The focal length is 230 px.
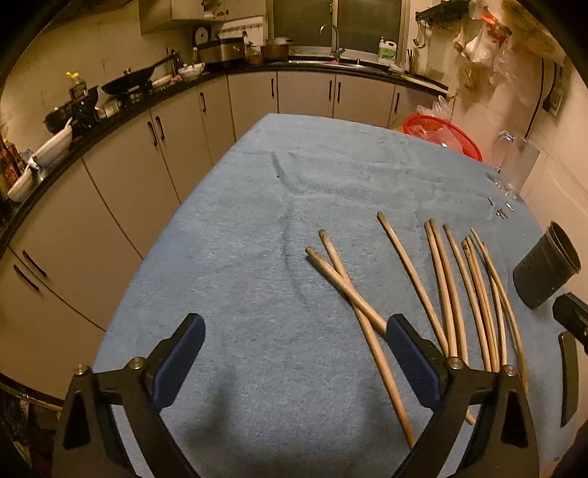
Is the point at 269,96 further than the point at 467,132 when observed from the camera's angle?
Yes

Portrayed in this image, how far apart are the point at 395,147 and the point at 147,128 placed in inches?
37.14

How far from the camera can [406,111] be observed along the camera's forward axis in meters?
1.071

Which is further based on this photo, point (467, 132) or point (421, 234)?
point (467, 132)

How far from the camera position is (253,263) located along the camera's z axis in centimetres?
21.5

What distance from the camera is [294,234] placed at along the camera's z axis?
238 millimetres

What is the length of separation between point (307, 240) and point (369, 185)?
14.1 centimetres

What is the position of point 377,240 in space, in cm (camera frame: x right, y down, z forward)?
(9.1, -1.3, 23.6)

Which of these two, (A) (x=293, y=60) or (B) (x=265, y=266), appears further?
(A) (x=293, y=60)

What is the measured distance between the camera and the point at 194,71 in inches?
34.73

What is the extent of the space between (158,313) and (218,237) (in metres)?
0.102

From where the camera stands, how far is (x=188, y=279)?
0.201 metres

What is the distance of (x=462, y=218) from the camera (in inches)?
10.55

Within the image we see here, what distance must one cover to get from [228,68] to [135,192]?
1.028 metres

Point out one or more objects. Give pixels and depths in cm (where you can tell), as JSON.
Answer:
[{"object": "window", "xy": [337, 22]}, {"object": "blue cloth", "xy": [257, 228], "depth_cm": 24.3}]

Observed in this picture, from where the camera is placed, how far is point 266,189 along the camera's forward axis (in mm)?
285

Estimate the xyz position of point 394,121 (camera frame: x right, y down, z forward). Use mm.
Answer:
(638, -829, 1151)

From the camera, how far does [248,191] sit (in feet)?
0.930
